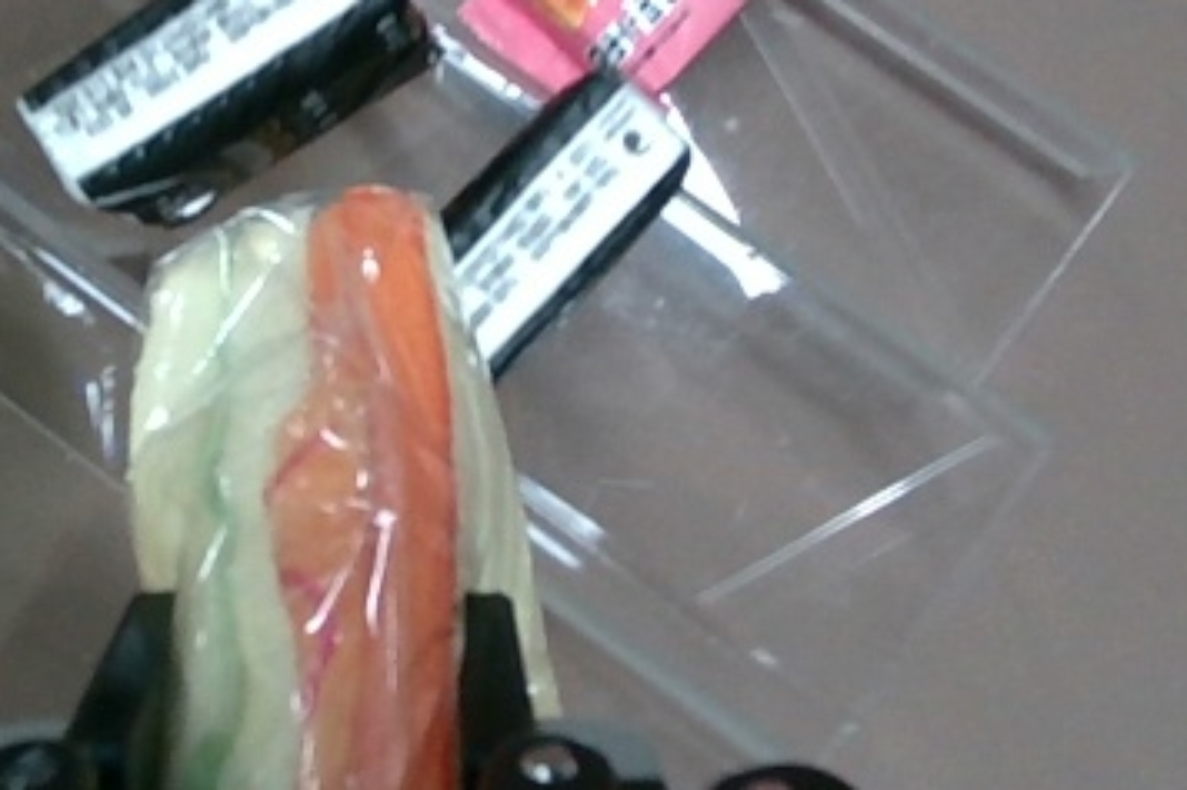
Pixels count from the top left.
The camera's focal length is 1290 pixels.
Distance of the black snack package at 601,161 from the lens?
About 22.9cm.
